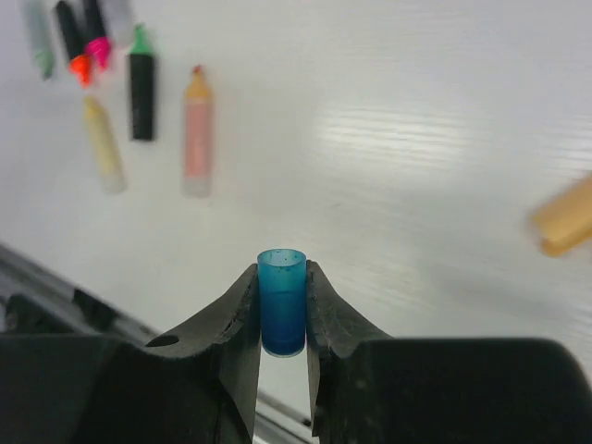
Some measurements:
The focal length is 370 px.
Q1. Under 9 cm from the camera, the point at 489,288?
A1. no

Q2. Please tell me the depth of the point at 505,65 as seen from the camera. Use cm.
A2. Around 18.9 cm.

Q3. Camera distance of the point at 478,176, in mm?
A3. It's 198 mm away.

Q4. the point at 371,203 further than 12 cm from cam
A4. yes

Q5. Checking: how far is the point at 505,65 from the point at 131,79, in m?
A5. Roughly 0.285 m in a straight line.

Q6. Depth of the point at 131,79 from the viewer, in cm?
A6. The camera is 31.4 cm from the point at 131,79.

